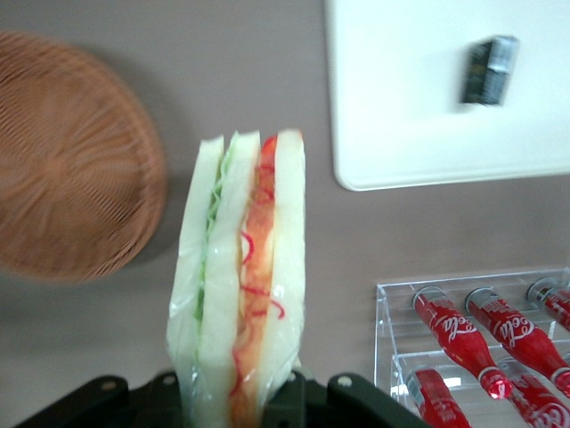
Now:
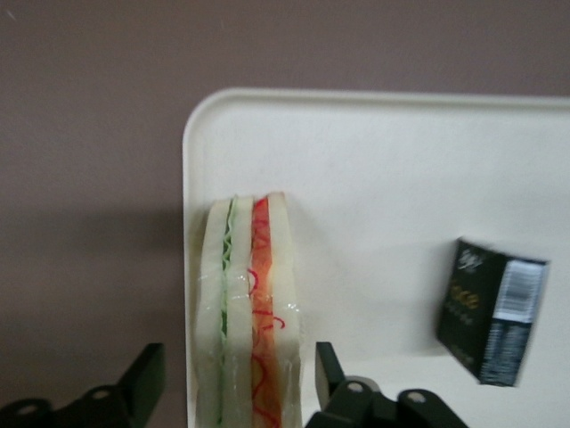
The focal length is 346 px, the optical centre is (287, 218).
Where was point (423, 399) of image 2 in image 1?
on the gripper
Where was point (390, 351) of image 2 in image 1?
[434, 111]
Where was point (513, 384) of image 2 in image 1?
[498, 103]
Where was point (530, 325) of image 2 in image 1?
[505, 70]
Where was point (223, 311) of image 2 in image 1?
moved
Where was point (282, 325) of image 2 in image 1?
moved
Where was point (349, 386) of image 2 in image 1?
on the gripper
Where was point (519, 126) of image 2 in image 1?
out of view
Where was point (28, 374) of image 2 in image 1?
hidden
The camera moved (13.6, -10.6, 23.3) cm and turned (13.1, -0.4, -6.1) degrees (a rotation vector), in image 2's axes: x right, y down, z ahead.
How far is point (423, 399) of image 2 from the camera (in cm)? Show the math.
Same point in image 1: it moves with the camera, so can't triangulate
Estimated depth ≈ 10.0 cm
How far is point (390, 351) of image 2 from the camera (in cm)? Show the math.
Same point in image 1: (434, 111)
Lens distortion: small
Corrected for the turn = (434, 111) rotated by (-13.1, 0.4, 6.1) degrees = (437, 208)
Parallax in y = 208 − 351 = -143 px
Pixels from centre = 208 − 218 = -10 px
Depth = (focal length × move down − pixels from centre × move ahead) ÷ parallax = (346 × (-10.6) − (-10) × 23.3) ÷ (-143) = (-3667.6 − (-233)) ÷ (-143) = -3434.6 ÷ (-143) = 24.0 cm
